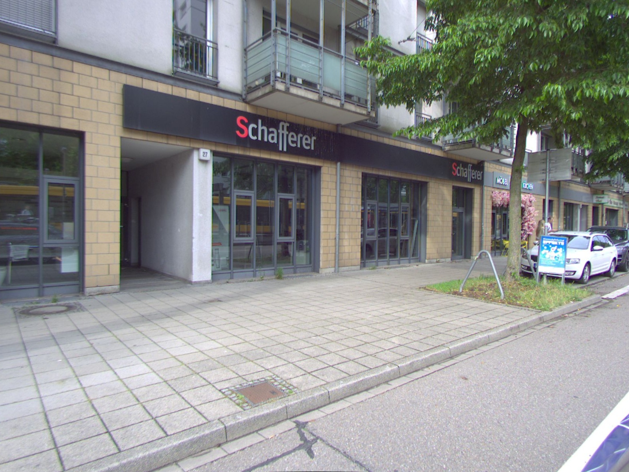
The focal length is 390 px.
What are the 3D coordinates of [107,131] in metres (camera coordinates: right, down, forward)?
(-3.97, -1.93, 7.51)

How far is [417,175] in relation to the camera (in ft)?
45.7

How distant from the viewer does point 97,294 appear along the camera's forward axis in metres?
7.40

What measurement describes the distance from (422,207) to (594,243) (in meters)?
5.45

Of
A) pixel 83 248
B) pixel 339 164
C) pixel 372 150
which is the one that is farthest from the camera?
pixel 372 150

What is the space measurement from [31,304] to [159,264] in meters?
4.04

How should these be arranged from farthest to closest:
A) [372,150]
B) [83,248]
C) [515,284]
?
[372,150] > [515,284] > [83,248]

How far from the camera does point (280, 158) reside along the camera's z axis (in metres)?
10.1

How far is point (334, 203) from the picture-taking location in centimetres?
1134

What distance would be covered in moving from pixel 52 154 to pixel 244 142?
5041 millimetres

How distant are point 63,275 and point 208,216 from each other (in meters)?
3.56

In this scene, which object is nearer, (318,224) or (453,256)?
(318,224)

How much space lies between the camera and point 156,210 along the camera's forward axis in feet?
34.8

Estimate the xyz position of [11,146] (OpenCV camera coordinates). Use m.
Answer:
(-6.83, -1.95, 8.81)

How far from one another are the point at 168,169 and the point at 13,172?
11.0 feet

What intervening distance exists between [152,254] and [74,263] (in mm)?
3190

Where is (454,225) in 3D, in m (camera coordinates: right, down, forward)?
(6.61, -0.46, 18.31)

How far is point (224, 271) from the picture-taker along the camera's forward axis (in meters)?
9.62

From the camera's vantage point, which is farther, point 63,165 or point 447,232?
point 447,232

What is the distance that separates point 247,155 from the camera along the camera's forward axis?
9.79m

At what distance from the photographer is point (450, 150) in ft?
49.5

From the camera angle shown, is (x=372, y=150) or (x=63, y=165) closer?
(x=63, y=165)

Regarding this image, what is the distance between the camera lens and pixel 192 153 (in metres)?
8.76
